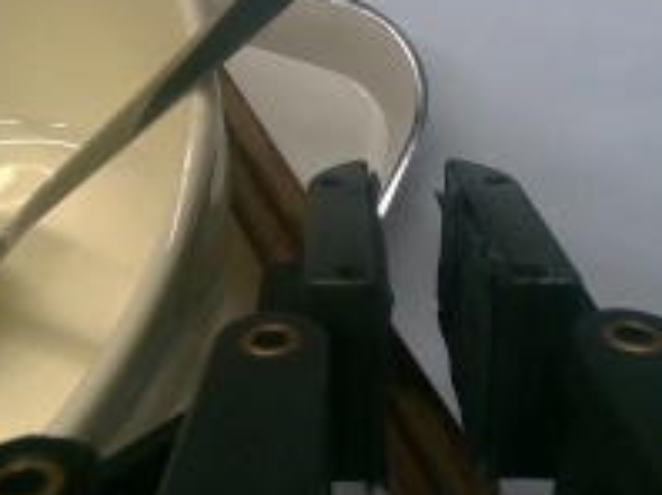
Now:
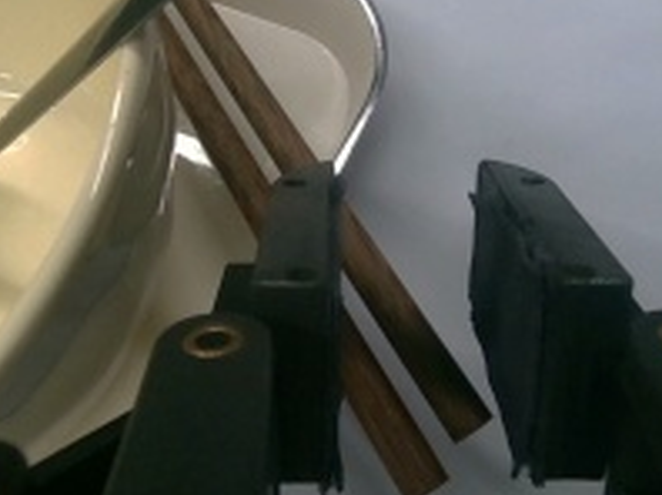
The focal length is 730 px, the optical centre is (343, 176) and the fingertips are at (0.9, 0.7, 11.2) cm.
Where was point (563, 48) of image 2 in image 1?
[595, 79]
